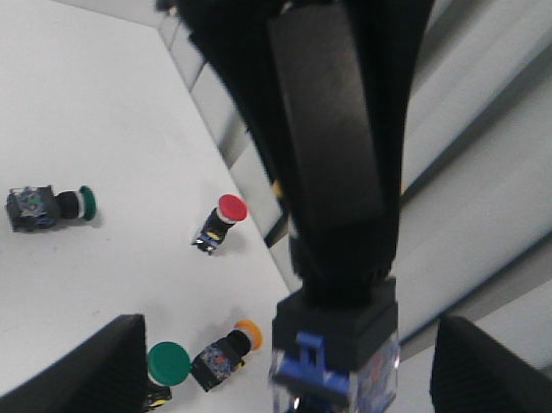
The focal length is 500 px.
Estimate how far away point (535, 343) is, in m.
0.43
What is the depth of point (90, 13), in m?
0.78
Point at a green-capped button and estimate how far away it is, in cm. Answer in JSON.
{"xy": [168, 359], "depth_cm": 42.8}
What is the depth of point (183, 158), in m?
0.71
